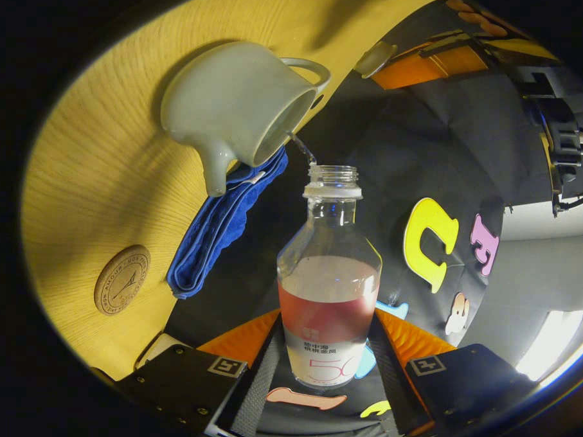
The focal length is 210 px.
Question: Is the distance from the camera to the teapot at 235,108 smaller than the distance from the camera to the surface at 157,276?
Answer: Yes.

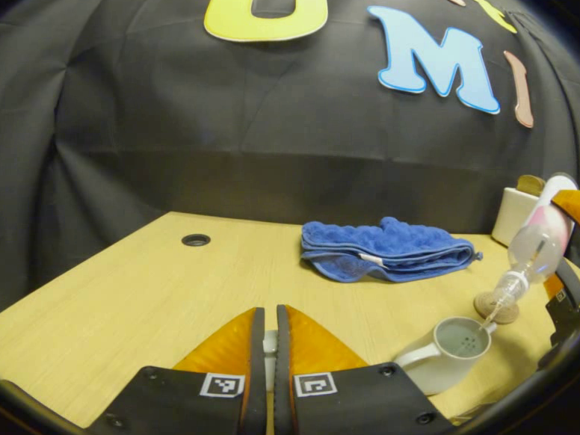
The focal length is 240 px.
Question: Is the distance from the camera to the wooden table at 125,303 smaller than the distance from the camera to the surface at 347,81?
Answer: Yes.

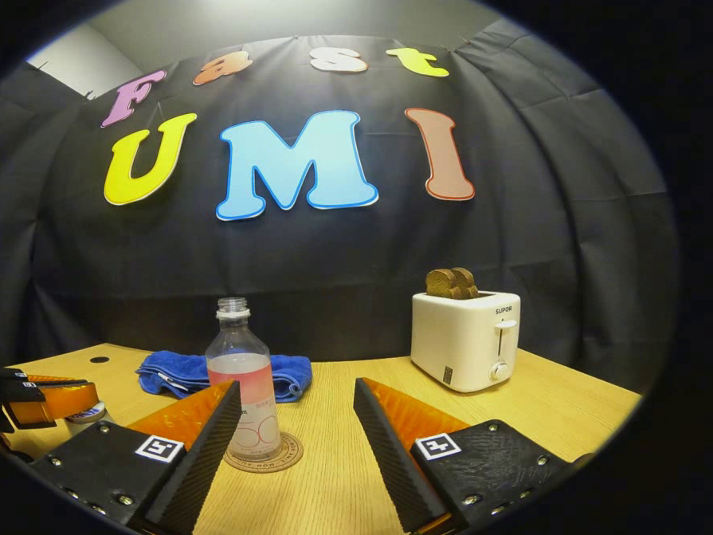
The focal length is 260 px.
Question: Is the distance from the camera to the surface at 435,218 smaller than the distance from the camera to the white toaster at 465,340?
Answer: No.

